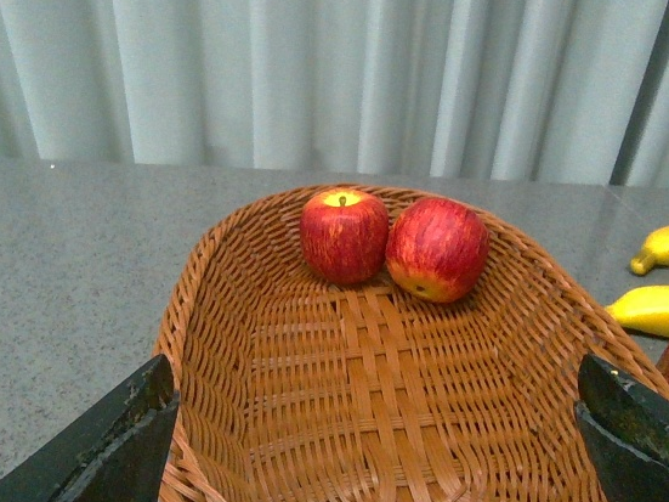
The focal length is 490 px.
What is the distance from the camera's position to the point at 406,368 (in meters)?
0.303

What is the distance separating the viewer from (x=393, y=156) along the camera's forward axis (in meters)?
0.663

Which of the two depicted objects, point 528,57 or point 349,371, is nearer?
point 349,371

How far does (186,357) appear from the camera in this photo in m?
0.237

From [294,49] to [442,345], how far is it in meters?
0.424

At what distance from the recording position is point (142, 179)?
0.607 meters

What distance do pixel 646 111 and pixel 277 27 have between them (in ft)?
1.570

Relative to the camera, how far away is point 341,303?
0.361m

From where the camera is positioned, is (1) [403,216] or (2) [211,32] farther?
(2) [211,32]

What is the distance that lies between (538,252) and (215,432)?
0.239 metres

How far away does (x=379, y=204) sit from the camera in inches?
14.10

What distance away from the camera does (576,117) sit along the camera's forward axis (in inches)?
25.27

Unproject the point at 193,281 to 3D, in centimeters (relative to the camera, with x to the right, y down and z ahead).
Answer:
(-8.4, 1.8, 28.8)

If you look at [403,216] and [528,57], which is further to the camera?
[528,57]

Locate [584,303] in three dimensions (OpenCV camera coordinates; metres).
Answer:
(0.143, 0.030, 0.279)

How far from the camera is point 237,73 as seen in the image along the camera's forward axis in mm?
629

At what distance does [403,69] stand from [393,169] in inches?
5.13

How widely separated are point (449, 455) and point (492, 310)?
12.4 cm

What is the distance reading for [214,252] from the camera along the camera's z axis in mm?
324

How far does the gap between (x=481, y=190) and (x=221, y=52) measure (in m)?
0.378

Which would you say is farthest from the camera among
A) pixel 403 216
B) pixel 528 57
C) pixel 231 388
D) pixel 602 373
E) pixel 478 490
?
pixel 528 57

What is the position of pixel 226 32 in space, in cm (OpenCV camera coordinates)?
(-13.6, -27.5, 60.9)

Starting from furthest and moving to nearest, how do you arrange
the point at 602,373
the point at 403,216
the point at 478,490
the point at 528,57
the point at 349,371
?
the point at 528,57 → the point at 403,216 → the point at 349,371 → the point at 478,490 → the point at 602,373
